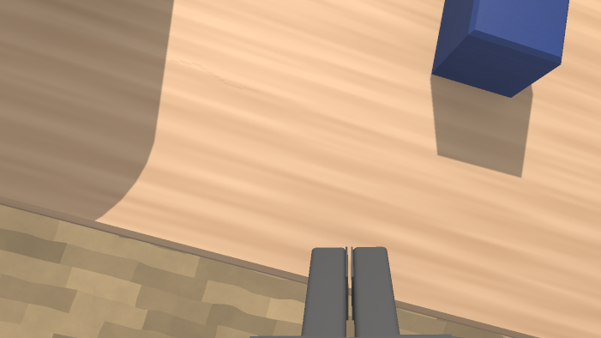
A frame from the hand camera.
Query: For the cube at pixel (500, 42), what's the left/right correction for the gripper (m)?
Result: Right 0.047 m
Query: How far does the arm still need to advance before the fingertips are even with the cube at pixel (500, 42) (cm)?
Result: 3.0 cm
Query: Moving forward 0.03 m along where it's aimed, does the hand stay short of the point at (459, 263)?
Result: No
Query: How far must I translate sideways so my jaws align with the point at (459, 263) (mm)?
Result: Right 40 mm
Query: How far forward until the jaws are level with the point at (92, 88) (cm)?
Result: 2.7 cm
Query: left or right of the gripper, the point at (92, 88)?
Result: Left
